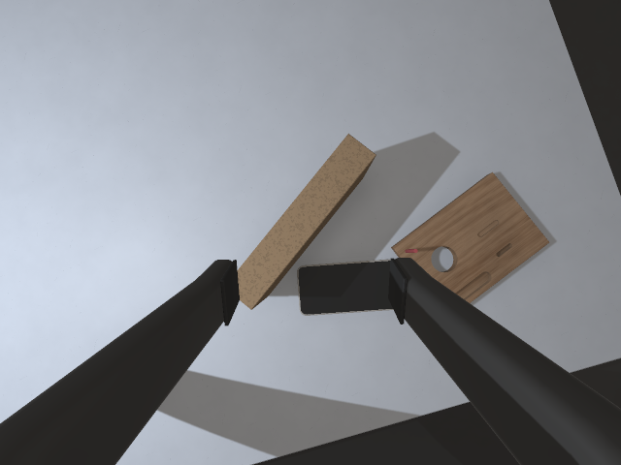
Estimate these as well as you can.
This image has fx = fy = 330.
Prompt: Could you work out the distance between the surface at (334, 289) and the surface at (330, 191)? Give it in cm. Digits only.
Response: 16.4

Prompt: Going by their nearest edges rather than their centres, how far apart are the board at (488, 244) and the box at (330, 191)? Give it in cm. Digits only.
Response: 9.4

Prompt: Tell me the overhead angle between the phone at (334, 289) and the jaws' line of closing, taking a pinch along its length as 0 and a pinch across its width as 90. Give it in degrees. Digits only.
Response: 3

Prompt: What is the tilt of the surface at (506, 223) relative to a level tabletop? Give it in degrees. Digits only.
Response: 0

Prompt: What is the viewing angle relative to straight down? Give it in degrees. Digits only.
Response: 4

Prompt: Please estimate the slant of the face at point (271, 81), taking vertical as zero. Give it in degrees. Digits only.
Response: 90

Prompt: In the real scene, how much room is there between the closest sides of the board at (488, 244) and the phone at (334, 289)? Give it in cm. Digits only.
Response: 0.4

